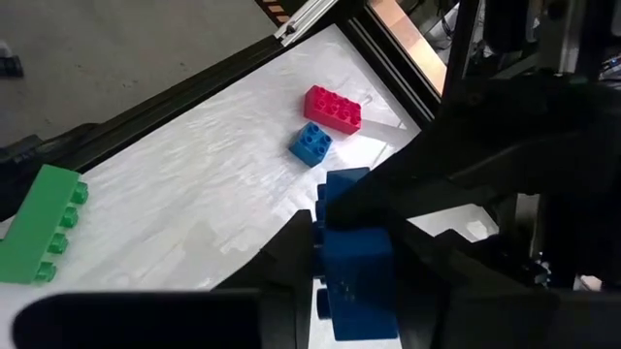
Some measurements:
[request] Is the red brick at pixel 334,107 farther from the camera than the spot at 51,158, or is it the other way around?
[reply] the red brick at pixel 334,107
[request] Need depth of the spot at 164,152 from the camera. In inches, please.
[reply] ~9.9in
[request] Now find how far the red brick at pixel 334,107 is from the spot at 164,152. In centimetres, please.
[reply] ~17.6cm
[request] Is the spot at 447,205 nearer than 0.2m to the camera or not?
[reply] yes
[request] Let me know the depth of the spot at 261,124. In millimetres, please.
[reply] ~309mm
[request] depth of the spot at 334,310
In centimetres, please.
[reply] ~8.5cm
